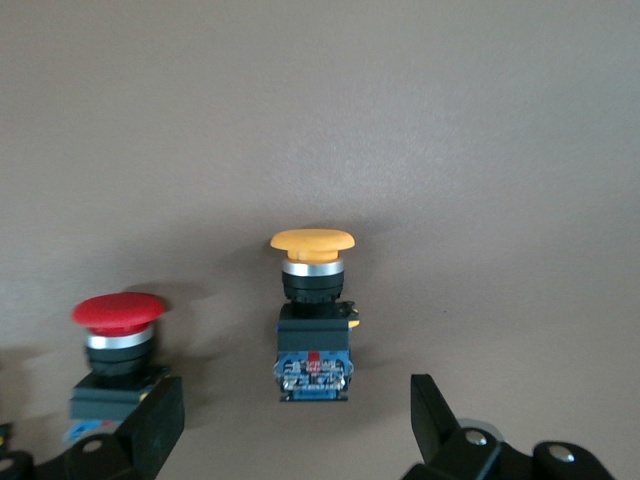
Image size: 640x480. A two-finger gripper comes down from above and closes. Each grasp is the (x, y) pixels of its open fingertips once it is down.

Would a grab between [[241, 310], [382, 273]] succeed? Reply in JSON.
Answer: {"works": true}

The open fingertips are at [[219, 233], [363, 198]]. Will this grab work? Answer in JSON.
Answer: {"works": false, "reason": "slips"}

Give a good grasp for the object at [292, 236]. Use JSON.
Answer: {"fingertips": [[259, 310], [376, 308]]}

